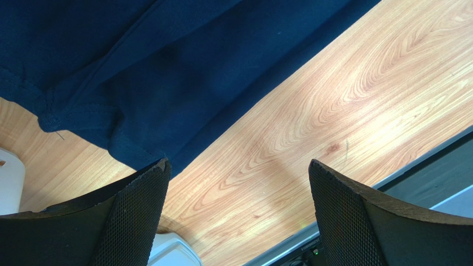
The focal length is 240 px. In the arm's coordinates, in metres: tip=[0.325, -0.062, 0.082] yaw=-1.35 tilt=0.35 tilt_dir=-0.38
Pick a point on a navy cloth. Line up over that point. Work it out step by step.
Navy cloth: pixel (138, 73)
Spot straight below the gripper: (222, 110)
Error right in the image ≈ -0.061 m
Error up in the image ≈ 0.038 m
Image right, in the arm's axes = (cos(yaw), sin(yaw)) = (cos(-1.35), sin(-1.35)) = (0.219, -0.976)
Image up, in the arm's axes = (-sin(yaw), cos(yaw)) = (0.976, 0.219)
Move = error right * image right + error up * image up = -0.061 * (0.219, -0.976) + 0.038 * (0.976, 0.219) = (0.024, 0.068) m
Goal = tip + move = (0.325, -0.062) + (0.024, 0.068) = (0.349, 0.006) m
Length of the move = sqrt(0.024^2 + 0.068^2) = 0.072 m
Lined up already (within 0.02 m)? 0.072 >= 0.02, so no
